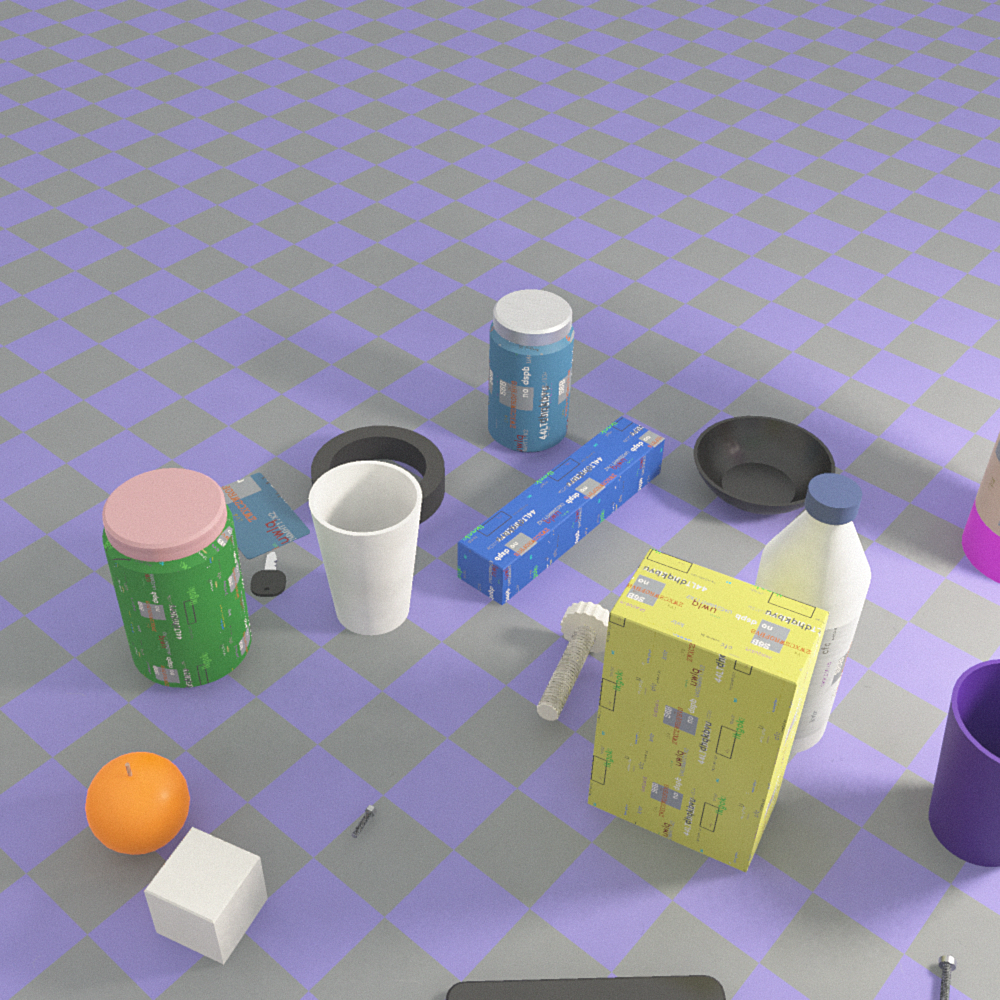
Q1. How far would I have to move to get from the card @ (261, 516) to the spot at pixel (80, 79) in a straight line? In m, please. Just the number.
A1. 0.861

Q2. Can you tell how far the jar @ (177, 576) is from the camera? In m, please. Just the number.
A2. 0.786

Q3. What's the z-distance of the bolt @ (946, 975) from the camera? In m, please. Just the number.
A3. 0.711

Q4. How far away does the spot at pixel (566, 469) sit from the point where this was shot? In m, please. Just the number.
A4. 0.982

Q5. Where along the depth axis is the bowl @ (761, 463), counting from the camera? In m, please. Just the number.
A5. 1.045

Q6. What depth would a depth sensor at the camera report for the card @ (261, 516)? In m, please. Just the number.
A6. 0.989

